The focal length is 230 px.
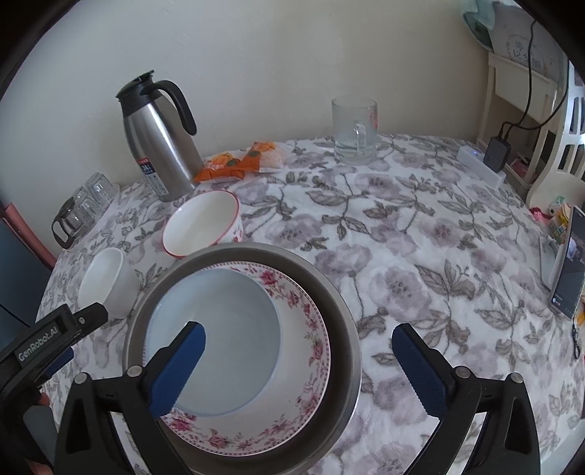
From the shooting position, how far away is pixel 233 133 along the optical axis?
482 mm

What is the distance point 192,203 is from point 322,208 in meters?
0.19

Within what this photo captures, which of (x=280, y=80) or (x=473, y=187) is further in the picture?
(x=280, y=80)

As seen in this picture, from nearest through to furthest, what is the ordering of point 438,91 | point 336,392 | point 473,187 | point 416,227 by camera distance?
point 336,392 → point 416,227 → point 473,187 → point 438,91

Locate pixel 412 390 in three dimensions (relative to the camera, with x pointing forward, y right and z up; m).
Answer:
(0.170, 0.113, -0.129)

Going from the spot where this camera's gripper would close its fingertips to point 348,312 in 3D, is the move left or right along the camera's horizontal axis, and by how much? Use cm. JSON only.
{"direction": "right", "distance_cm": 4.0}

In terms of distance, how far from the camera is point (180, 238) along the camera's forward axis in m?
0.29

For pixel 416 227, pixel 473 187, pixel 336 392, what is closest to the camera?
pixel 336 392

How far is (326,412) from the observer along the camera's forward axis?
0.13m

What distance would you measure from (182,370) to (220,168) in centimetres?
38.6

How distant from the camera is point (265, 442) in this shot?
0.13 metres

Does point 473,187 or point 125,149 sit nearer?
point 473,187

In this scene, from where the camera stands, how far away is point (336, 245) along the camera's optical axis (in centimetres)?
28.3

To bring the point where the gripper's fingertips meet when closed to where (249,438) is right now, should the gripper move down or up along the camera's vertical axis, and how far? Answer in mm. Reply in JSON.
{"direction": "down", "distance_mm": 110}

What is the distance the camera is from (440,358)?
7.0 centimetres

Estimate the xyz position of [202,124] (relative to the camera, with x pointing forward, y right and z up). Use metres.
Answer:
(0.450, -0.233, 0.331)

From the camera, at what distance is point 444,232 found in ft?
0.84

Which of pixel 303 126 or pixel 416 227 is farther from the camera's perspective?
pixel 303 126

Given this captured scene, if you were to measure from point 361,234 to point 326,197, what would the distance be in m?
0.09

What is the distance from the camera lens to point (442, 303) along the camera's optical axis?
0.21m

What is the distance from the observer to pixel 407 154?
1.252ft

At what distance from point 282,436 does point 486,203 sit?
44.2 cm

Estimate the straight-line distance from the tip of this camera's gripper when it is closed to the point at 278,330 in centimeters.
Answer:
2.4

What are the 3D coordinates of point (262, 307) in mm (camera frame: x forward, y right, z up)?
(169, -26, -39)

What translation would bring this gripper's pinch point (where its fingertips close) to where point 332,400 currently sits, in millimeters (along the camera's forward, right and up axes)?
(9, 25, -67)

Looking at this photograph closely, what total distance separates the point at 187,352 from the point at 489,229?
397 millimetres

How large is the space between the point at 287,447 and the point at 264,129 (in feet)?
1.90
